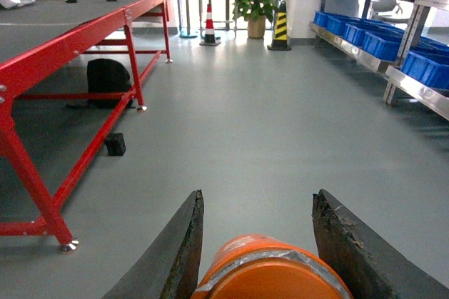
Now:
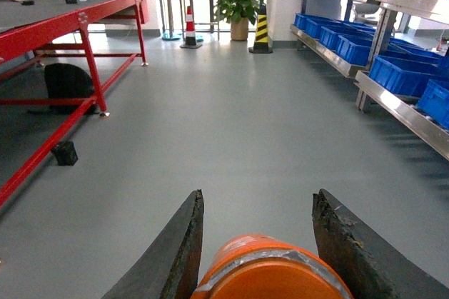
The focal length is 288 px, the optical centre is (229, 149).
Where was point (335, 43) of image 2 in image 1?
[362, 40]
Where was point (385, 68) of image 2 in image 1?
[419, 63]
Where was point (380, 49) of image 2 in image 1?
[411, 45]
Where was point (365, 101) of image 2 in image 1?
[394, 96]
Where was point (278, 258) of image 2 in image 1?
on the gripper
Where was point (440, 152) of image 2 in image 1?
out of view
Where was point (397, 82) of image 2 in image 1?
[433, 76]
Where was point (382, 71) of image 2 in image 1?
[415, 65]
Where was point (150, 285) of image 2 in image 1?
on the gripper
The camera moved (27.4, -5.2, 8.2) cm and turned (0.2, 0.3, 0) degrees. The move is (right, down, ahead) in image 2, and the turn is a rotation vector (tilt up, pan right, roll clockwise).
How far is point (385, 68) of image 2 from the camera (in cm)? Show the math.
Same point in image 1: (419, 63)
Lens distortion: small
With the camera's turn undone = (419, 63) rotated by (-0.2, -0.3, 0) degrees = (417, 64)
Disparity in x = 417 - 385 = 32 px
Pixels from centre = 417 - 229 = 188 px
Depth = (focal length * move right - pixels from centre * move ahead) / disparity = (288 * 27.4 - 188 * 8.2) / 32 = (7891.2 - 1541.6) / 32 = 6349.6 / 32 = 198.4 cm
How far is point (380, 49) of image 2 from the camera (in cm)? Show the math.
Same point in image 1: (411, 45)
Lens distortion: small
With the camera's turn undone = (411, 45) rotated by (-0.2, -0.3, 0) degrees = (409, 46)
Disparity in x = 409 - 380 = 29 px
Pixels from centre = 409 - 229 = 180 px
Depth = (focal length * move right - pixels from centre * move ahead) / disparity = (288 * 27.4 - 180 * 8.2) / 29 = (7891.2 - 1476) / 29 = 6415.2 / 29 = 221.2 cm
